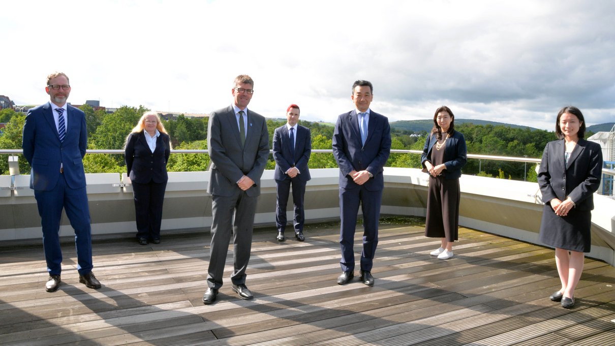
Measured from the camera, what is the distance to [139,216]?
17.2 feet

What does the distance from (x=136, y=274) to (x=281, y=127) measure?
239cm

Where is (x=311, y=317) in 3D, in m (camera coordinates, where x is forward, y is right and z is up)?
(3.09, 0.03, -1.00)

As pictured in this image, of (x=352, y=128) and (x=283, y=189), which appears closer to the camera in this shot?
(x=352, y=128)

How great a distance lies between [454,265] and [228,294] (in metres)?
2.26

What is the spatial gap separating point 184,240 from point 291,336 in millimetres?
3021

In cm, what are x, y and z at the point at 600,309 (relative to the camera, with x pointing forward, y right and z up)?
(329, 215, -100)

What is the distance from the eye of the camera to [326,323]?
9.77 ft

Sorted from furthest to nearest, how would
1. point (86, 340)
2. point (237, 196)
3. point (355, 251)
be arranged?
point (355, 251) → point (237, 196) → point (86, 340)

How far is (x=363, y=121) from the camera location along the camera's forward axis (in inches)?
152

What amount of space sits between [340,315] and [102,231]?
3.67 metres

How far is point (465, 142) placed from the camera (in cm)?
450

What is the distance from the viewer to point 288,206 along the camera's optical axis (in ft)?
21.2

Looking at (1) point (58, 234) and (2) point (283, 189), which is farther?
(2) point (283, 189)

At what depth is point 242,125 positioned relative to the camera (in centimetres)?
342

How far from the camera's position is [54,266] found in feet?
11.9

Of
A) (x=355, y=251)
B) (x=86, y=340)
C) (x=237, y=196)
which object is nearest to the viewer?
(x=86, y=340)

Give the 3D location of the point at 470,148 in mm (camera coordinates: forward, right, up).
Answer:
(5348, 1946, 297)

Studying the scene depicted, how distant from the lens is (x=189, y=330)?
2.84m

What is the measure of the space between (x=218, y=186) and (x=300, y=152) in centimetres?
226

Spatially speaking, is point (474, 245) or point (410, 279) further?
point (474, 245)

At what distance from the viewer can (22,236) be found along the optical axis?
17.0 ft

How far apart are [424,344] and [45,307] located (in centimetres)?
263
